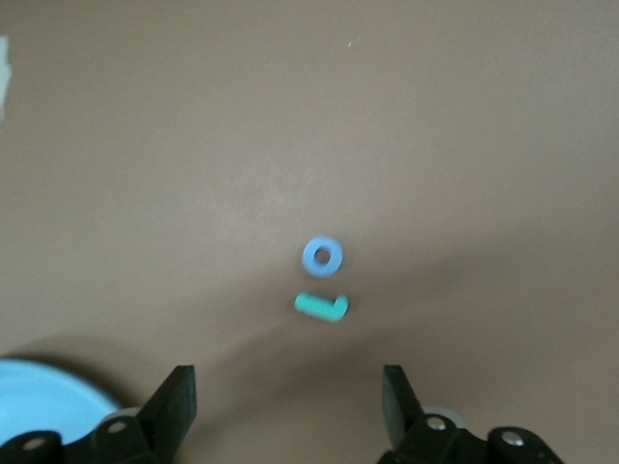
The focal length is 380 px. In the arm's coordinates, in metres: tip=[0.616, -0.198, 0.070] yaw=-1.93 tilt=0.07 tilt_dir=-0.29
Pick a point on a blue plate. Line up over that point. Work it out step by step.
Blue plate: at (42, 396)
Spot straight below the gripper: (297, 329)
Error right in the picture ≈ -0.163 m
Error up in the picture ≈ -0.038 m
Picture right, in the arm's axes = (cos(yaw), sin(yaw)) = (cos(-1.93), sin(-1.93)) = (-0.352, -0.936)
Picture up, in the arm's axes = (-sin(yaw), cos(yaw)) = (0.936, -0.352)
Move = error right × picture right + error up × picture up = -0.163 × (-0.352, -0.936) + (-0.038) × (0.936, -0.352) = (0.022, 0.166) m
New position = tip + move = (0.616, -0.198) + (0.022, 0.166) = (0.638, -0.032) m
Distance to move = √(0.022² + 0.166²) = 0.167 m
Lined up already (within 0.02 m)? 0.167 ≥ 0.02, so no
